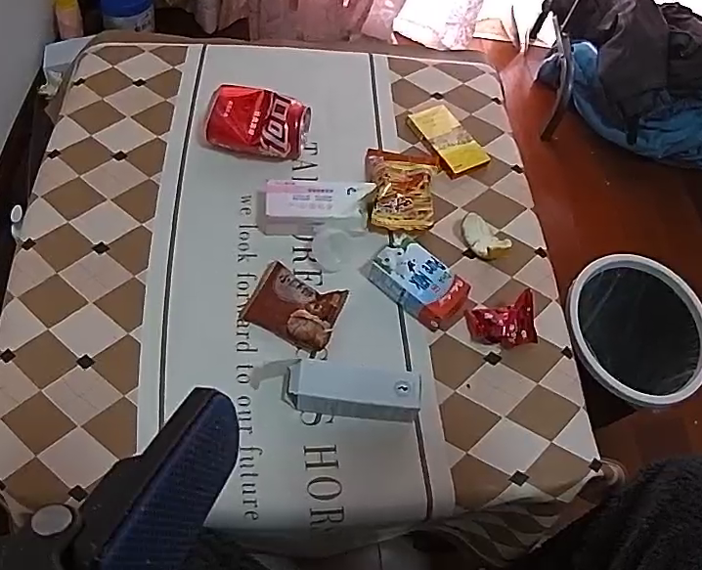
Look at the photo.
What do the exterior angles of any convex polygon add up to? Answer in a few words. 360 degrees
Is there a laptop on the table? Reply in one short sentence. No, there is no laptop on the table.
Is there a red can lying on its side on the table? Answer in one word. Yes
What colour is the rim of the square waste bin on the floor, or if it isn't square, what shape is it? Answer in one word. Round
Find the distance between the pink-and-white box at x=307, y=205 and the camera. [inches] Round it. 23 inches.
